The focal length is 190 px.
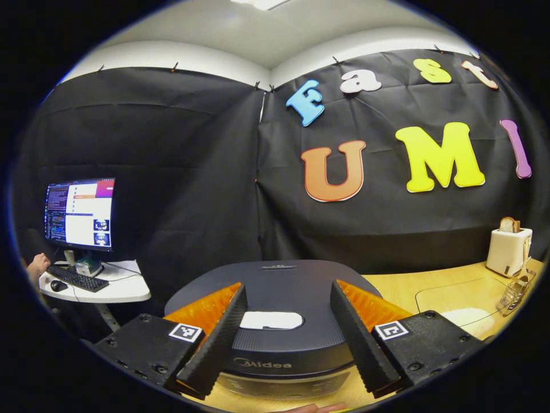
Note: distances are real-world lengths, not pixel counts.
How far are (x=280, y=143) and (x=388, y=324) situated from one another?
1043 mm

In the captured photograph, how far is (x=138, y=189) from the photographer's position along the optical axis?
0.684 metres

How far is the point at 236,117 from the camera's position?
99.2cm

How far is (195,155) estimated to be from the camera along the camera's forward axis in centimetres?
84.0

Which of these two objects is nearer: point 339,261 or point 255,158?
point 339,261

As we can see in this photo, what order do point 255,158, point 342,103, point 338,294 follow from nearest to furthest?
point 338,294, point 342,103, point 255,158

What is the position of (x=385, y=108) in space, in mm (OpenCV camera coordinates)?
(473, -494, 588)

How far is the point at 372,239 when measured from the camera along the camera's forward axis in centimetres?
60.5

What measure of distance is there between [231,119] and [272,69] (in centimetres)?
90.2

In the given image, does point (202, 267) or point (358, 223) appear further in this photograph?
point (202, 267)

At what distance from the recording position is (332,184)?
749 millimetres

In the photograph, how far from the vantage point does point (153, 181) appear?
72.4cm

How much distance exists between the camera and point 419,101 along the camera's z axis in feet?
1.526

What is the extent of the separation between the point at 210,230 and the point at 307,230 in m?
0.456

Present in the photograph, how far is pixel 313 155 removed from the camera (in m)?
0.841

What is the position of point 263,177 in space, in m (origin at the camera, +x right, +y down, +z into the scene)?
(-0.065, -0.178, 0.983)

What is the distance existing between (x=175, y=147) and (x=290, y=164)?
1.976 ft
